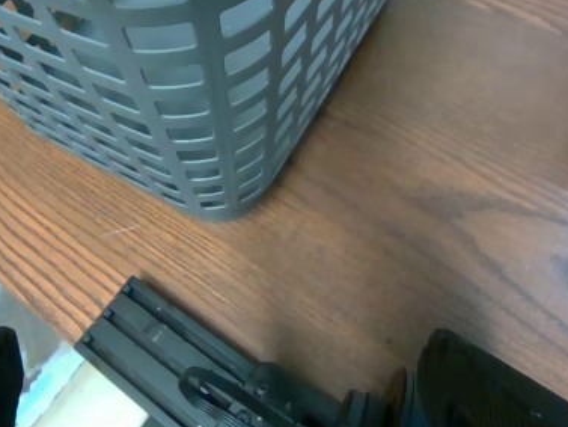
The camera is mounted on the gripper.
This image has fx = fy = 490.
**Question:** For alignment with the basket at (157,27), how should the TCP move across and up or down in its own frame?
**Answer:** 21 mm left / 44 mm up.

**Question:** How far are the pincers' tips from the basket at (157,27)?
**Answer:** 128 mm.

